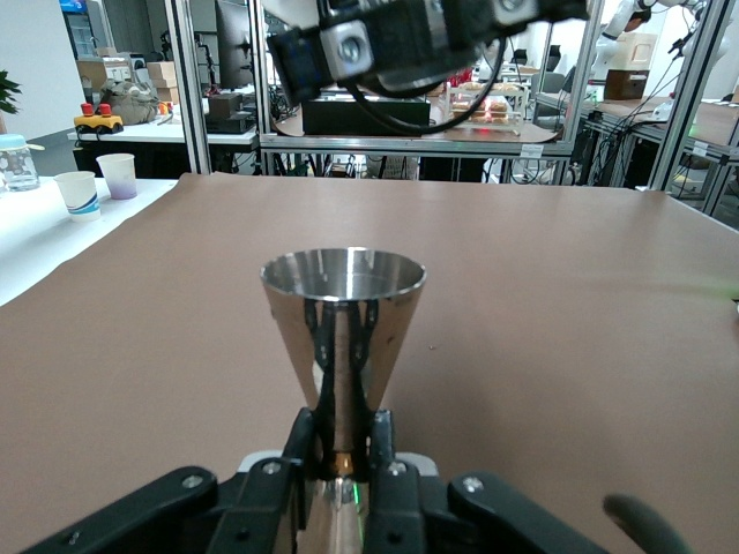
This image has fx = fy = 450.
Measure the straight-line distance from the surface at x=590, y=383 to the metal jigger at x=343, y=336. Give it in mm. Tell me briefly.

Around 433 millimetres.

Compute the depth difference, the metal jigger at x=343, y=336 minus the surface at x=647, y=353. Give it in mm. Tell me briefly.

About -402 millimetres.

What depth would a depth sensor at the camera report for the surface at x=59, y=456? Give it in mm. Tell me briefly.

364 millimetres or so.

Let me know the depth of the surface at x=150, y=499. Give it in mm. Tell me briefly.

Close to 104 millimetres.

